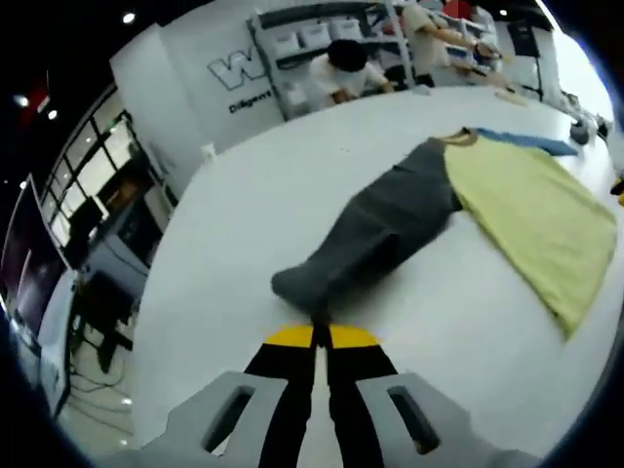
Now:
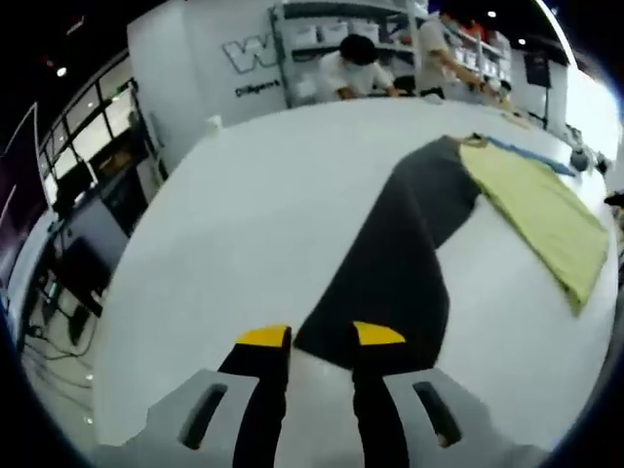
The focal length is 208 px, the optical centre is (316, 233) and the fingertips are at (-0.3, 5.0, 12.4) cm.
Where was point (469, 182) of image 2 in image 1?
[452, 198]
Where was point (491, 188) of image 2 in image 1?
[473, 203]
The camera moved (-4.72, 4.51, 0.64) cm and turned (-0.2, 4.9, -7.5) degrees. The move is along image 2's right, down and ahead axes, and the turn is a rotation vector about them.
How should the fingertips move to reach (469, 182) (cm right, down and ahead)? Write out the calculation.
Match in image 1: (452, 198)
Lens distortion: too large to triangulate
Depth by eye ≈ 21.1 cm
Right of the camera ≈ 19.9 cm
Down from the camera ≈ -6.7 cm
Offset = (right, down, depth) − fingertips = (19.9, -6.7, 21.1) − (-0.3, 5.0, 12.4) = (20.2, -11.7, 8.7) cm
Between the fingers? no
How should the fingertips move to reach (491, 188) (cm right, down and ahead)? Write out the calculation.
Match in image 1: (473, 203)
Lens distortion: too large to triangulate
Depth by eye ≈ 19.6 cm
Right of the camera ≈ 23.1 cm
Down from the camera ≈ -6.0 cm
Offset = (right, down, depth) − fingertips = (23.1, -6.0, 19.6) − (-0.3, 5.0, 12.4) = (23.4, -11.0, 7.2) cm
Between the fingers? no
